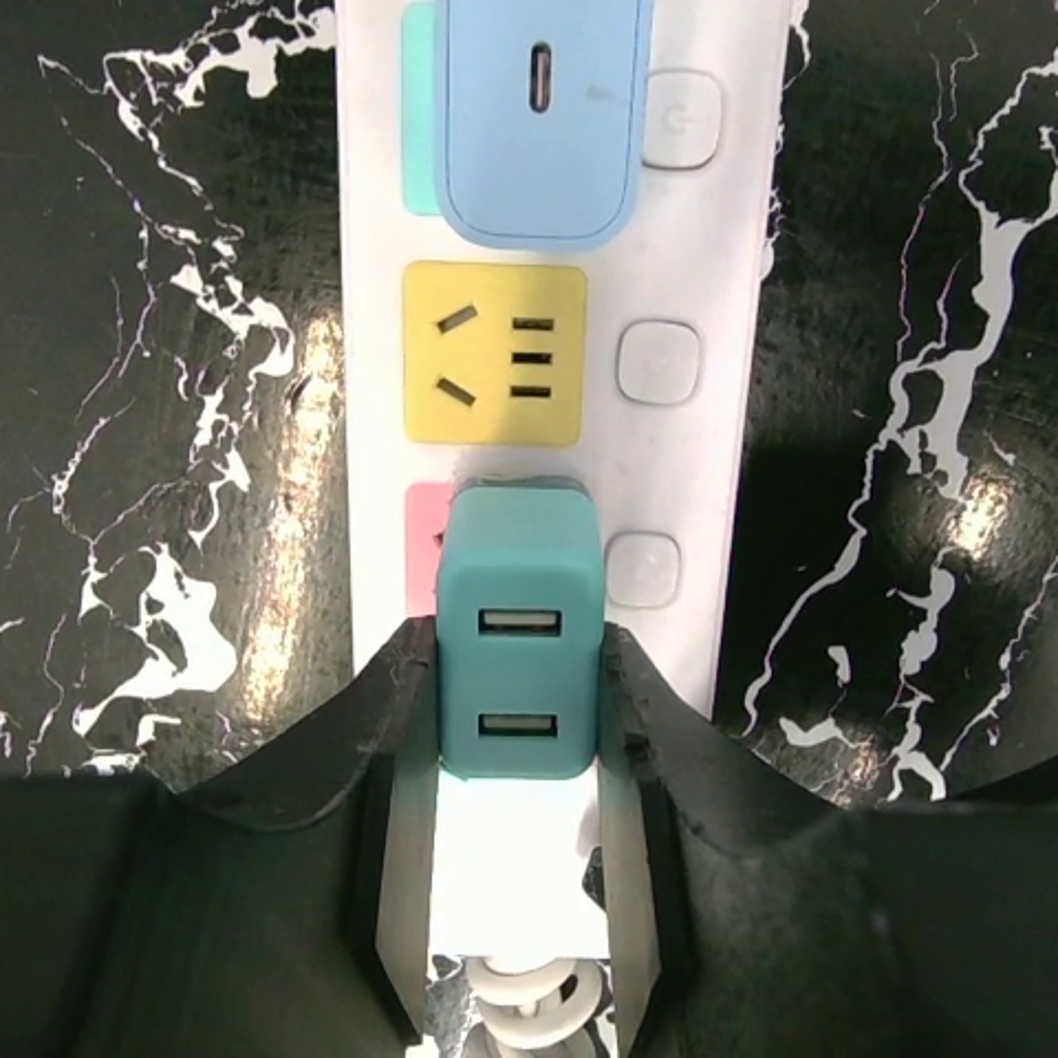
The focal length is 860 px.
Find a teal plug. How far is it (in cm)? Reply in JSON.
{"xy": [521, 585], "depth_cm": 12.7}
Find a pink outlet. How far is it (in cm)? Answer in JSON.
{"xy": [419, 547], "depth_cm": 17.3}
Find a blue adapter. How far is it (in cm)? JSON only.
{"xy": [543, 111], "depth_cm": 12.3}
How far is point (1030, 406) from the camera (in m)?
0.196
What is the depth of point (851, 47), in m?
0.173
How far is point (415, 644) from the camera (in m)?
0.130
